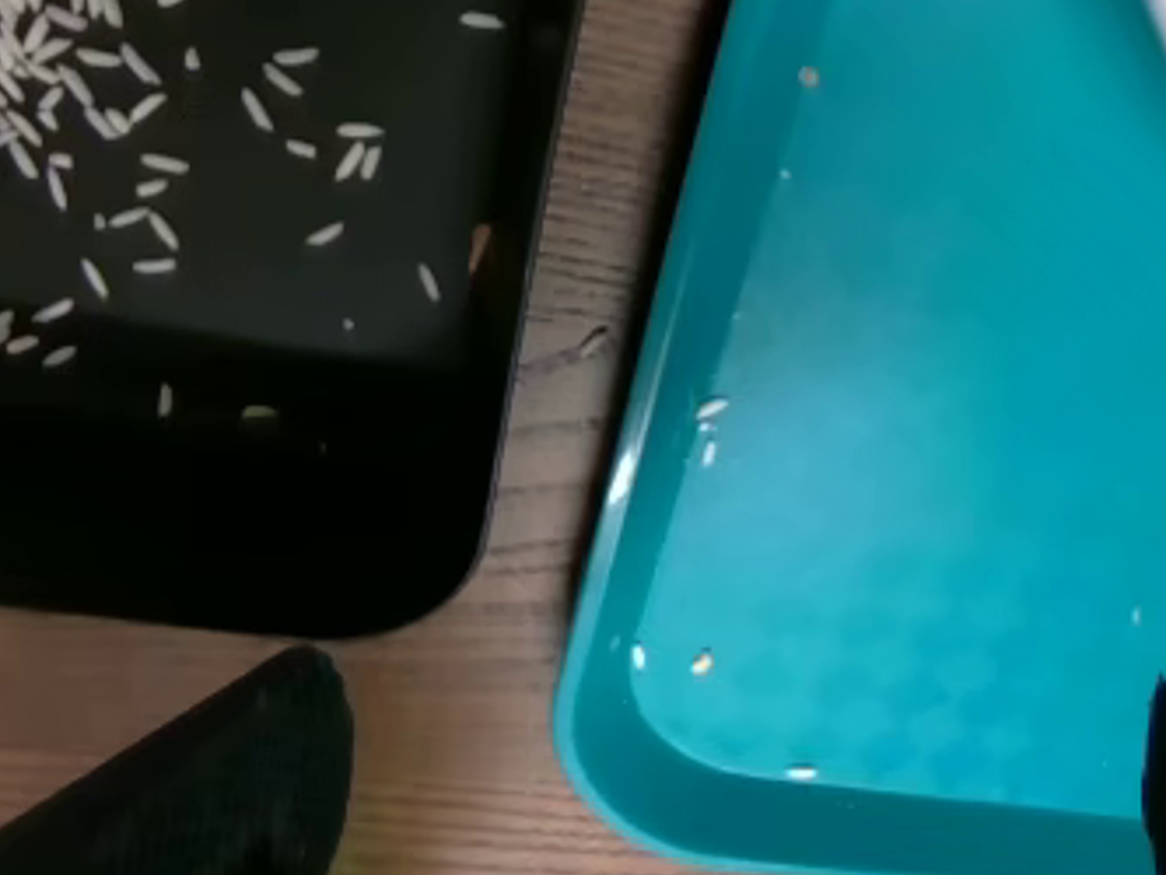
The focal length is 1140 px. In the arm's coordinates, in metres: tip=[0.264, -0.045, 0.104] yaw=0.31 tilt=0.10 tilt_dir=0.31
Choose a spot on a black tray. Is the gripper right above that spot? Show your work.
Black tray: at (5, 491)
Spot straight below the gripper: (686, 241)
Error right in the picture ≈ -0.113 m
Error up in the picture ≈ -0.039 m
Picture right, in the arm's axes = (cos(yaw), sin(yaw)) = (cos(0.31), sin(0.31)) = (0.952, 0.305)
Picture up, in the arm's axes = (-sin(yaw), cos(yaw)) = (-0.305, 0.952)
Move = error right * picture right + error up * picture up = -0.113 * (0.952, 0.305) + (-0.039) * (-0.305, 0.952) = (-0.096, -0.072) m
Goal = tip + move = (0.264, -0.045) + (-0.096, -0.072) = (0.168, -0.117) m
Distance to move = sqrt((-0.096)^2 + (-0.072)^2) = 0.120 m
Lined up (within 0.02 m)? 0.120 >= 0.02, so no
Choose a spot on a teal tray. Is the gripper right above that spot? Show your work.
Teal tray: at (1125, 439)
Spot straight below the gripper: (686, 241)
Error right in the picture ≈ 0.087 m
Error up in the picture ≈ -0.050 m
Picture right, in the arm's axes = (cos(yaw), sin(yaw)) = (cos(0.31), sin(0.31)) = (0.952, 0.305)
Picture up, in the arm's axes = (-sin(yaw), cos(yaw)) = (-0.305, 0.952)
Move = error right * picture right + error up * picture up = 0.087 * (0.952, 0.305) + (-0.050) * (-0.305, 0.952) = (0.098, -0.021) m
Goal = tip + move = (0.264, -0.045) + (0.098, -0.021) = (0.362, -0.066) m
Distance to move = sqrt(0.098^2 + (-0.021)^2) = 0.100 m
Lined up (within 0.02 m)? 0.100 >= 0.02, so no
